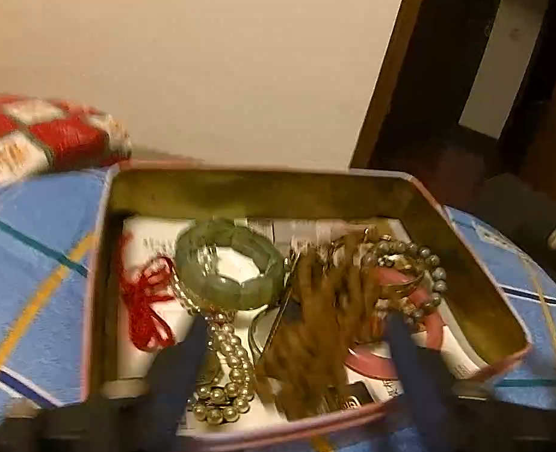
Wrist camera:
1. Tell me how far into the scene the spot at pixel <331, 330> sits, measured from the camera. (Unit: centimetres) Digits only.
17.2
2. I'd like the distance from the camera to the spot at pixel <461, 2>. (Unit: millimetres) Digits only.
2097
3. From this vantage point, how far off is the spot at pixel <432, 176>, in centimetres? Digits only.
202.9
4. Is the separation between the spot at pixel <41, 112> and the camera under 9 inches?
No.
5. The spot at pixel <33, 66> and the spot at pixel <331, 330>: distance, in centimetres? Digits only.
152.6
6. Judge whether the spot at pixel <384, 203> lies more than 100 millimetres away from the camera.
Yes.
